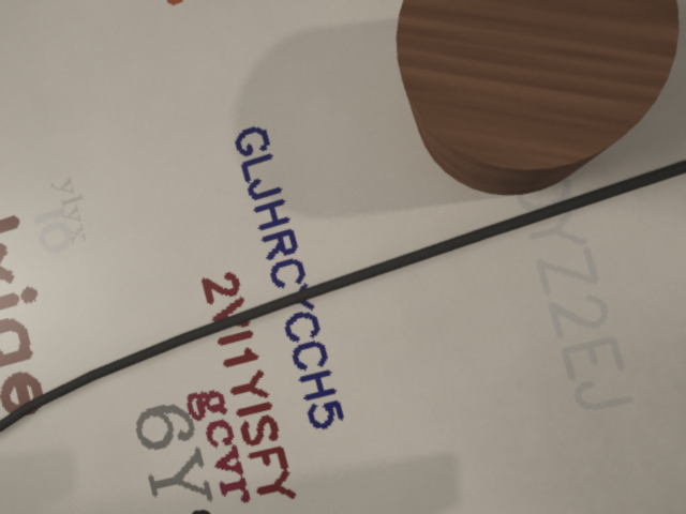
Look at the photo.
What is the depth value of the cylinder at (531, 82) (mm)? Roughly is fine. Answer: 112 millimetres
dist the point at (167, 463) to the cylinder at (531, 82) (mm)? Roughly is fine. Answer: 137 millimetres
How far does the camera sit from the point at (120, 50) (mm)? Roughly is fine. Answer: 179 millimetres
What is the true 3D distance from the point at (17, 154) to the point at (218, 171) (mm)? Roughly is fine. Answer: 62 millimetres
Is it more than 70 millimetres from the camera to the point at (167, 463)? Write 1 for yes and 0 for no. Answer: 1
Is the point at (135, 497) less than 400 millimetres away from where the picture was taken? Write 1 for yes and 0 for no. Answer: 1
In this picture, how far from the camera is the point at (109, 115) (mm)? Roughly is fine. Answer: 180 millimetres
